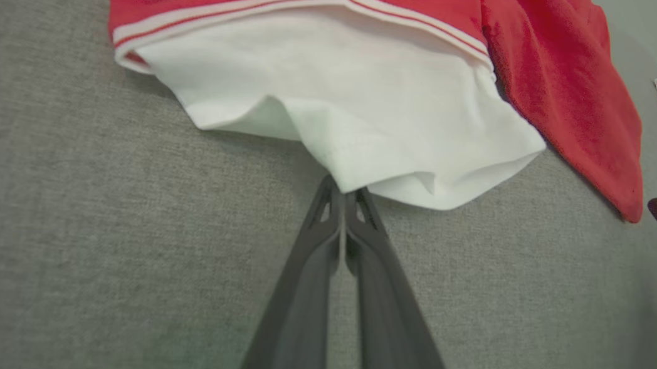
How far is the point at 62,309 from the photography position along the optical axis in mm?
89

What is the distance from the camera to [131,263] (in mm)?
97

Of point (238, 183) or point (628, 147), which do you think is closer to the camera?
point (238, 183)

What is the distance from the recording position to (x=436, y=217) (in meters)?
0.144

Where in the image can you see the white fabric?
(358, 108)

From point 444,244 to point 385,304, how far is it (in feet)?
0.287

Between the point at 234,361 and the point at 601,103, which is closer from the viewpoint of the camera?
the point at 234,361

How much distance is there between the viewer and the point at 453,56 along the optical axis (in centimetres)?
13.8

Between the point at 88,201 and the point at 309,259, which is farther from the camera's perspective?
the point at 88,201

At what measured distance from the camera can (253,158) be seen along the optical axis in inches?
4.64

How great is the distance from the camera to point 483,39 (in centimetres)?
15.0

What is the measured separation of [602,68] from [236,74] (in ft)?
0.724

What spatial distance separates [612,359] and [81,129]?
0.949ft

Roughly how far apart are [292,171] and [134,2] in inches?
3.43

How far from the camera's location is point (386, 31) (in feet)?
0.416

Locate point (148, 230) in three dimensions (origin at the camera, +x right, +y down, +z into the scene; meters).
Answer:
(-0.059, 0.015, 0.101)

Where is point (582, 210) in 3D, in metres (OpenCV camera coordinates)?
(0.161, 0.016, 0.189)

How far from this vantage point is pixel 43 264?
0.089m
